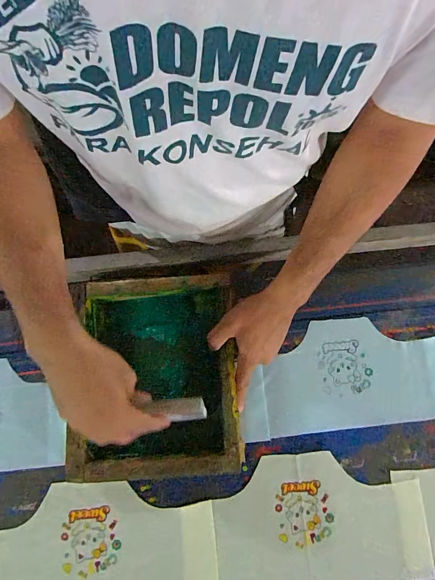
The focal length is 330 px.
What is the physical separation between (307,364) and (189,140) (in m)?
0.357

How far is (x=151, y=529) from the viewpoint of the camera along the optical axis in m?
0.444

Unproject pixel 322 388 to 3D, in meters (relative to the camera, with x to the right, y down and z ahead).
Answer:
(0.155, 0.145, 0.488)

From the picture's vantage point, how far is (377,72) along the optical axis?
0.762 ft

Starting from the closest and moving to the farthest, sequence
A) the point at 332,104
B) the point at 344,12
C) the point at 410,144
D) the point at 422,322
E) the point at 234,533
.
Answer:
the point at 344,12, the point at 332,104, the point at 410,144, the point at 234,533, the point at 422,322

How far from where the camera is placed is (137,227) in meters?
0.544

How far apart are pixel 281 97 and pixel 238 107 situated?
33mm

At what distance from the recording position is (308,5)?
181 mm

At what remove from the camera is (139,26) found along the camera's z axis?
0.636 feet

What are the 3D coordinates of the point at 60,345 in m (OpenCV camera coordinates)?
(-0.151, 0.054, 0.318)

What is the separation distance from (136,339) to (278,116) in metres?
0.356

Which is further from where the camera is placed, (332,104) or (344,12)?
(332,104)

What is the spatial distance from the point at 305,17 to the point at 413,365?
479mm

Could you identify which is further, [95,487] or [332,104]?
[95,487]

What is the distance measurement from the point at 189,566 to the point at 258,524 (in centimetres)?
10.4

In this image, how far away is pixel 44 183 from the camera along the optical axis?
367mm

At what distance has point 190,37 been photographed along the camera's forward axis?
198 millimetres

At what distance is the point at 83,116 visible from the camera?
25.4 cm

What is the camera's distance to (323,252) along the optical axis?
41.6cm

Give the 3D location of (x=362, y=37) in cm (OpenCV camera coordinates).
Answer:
(8.8, -15.2, 19.9)

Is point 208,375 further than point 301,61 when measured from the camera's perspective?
Yes

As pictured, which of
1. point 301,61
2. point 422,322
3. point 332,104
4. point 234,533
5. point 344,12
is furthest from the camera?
point 422,322

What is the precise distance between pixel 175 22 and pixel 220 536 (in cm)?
54.6
